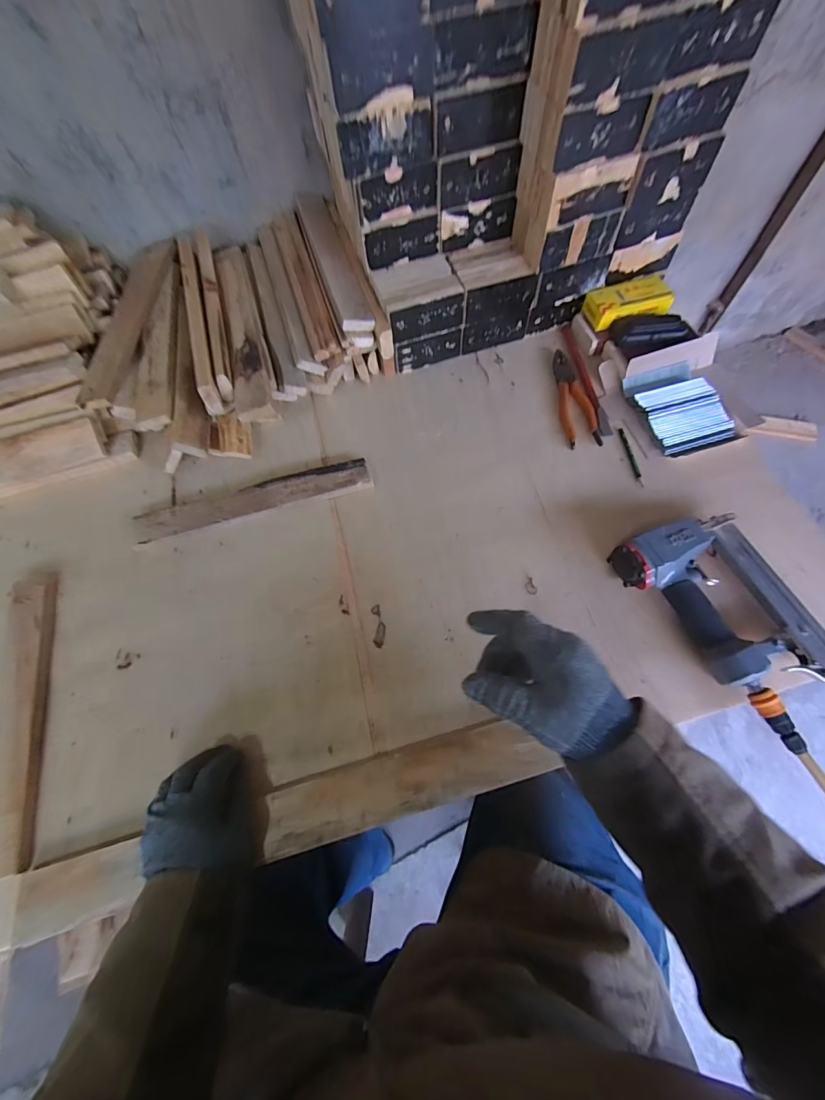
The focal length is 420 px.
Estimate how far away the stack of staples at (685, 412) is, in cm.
64.5
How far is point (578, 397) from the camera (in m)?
0.666
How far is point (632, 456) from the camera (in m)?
0.626
